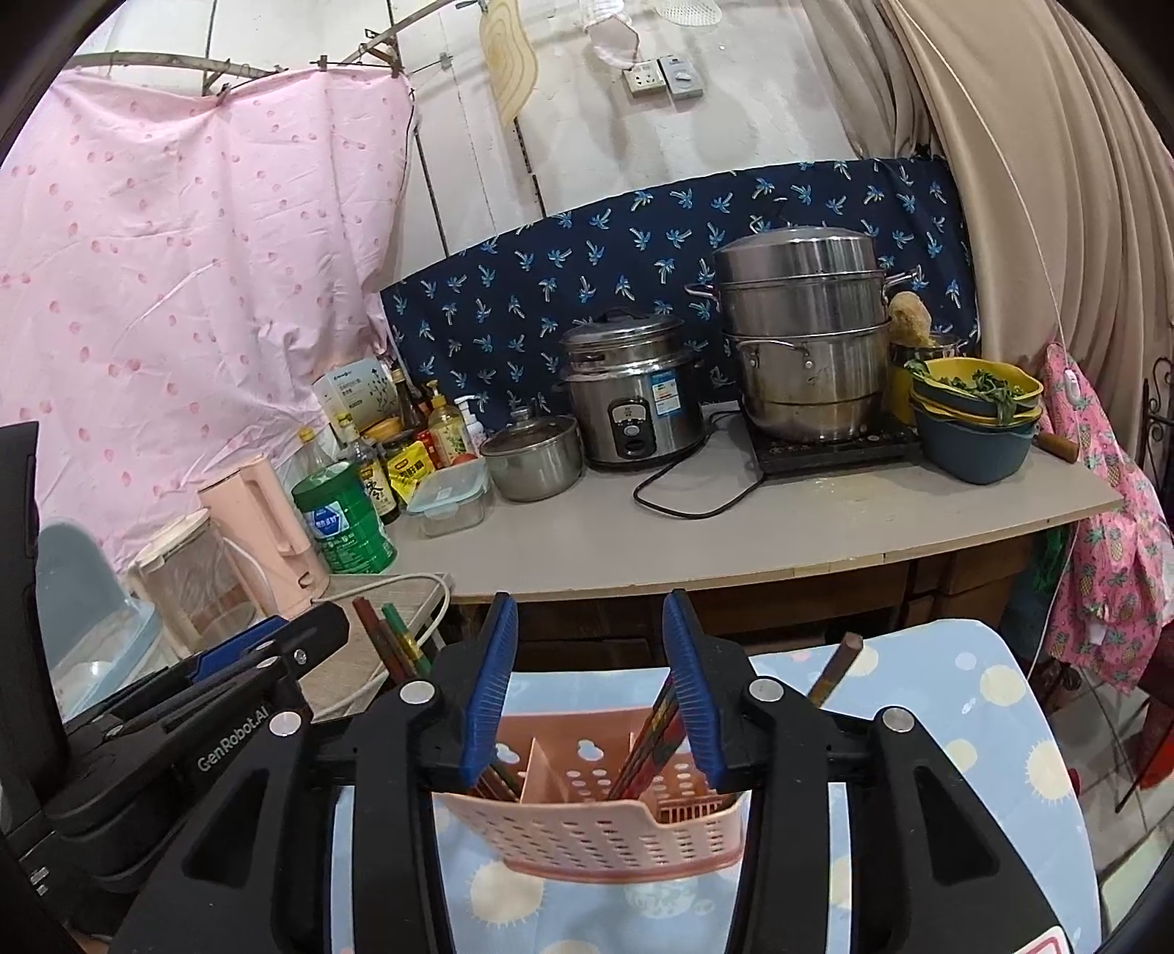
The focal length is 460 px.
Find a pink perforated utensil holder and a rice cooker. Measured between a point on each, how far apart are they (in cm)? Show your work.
Pink perforated utensil holder: at (560, 833), depth ≈ 20.7 cm
Rice cooker: at (629, 376), depth ≈ 73.8 cm
Gap in the image plane ≈ 39.8 cm
Depth gap = 73.8 - 20.7 = 53.1 cm
Straight-line distance = √(gap in the image plane² + depth gap²) = √(39.8² + 53.1²) = 66.4 cm
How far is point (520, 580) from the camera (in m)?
0.599
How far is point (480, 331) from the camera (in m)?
1.052
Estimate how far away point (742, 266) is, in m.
0.578
